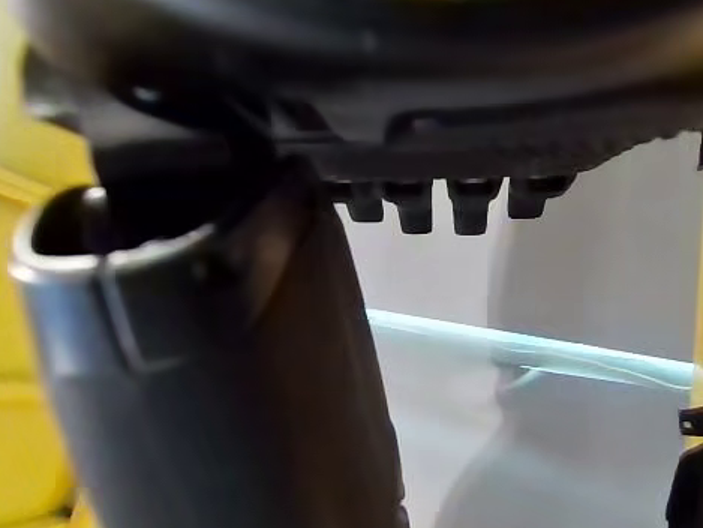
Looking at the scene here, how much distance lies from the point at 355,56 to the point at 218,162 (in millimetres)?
19

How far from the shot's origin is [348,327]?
0.187 ft

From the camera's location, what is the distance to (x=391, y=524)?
65 millimetres

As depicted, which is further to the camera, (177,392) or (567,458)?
(567,458)

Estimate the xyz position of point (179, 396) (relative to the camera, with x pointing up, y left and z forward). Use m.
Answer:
(-0.013, 0.016, 0.044)

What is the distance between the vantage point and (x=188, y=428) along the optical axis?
0.148 feet

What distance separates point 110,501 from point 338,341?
29mm

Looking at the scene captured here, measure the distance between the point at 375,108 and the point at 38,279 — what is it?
3.5cm

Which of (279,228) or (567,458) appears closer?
(279,228)

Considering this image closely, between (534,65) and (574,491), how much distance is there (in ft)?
0.60

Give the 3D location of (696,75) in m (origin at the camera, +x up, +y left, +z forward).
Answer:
(0.018, -0.033, 0.041)

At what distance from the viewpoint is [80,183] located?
5.30 inches

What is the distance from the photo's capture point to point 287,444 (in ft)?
0.16

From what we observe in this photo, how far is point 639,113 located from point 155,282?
50mm

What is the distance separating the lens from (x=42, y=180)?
159 mm

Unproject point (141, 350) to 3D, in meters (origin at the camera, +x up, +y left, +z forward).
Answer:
(-0.008, 0.019, 0.043)

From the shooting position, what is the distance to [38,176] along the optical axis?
0.499 ft

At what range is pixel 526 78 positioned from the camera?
0.141 feet

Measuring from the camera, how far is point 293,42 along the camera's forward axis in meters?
0.04

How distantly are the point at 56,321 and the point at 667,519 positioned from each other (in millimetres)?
108
